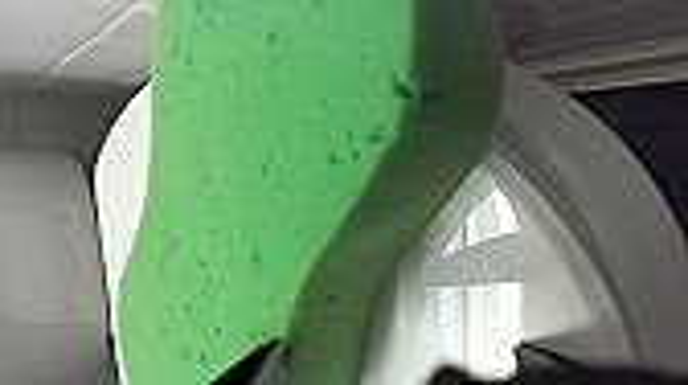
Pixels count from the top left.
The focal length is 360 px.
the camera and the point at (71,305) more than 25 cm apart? Yes
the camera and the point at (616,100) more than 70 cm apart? No
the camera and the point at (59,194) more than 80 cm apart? No
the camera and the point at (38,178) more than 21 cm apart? Yes
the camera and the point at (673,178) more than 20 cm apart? Yes
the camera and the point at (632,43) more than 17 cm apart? Yes
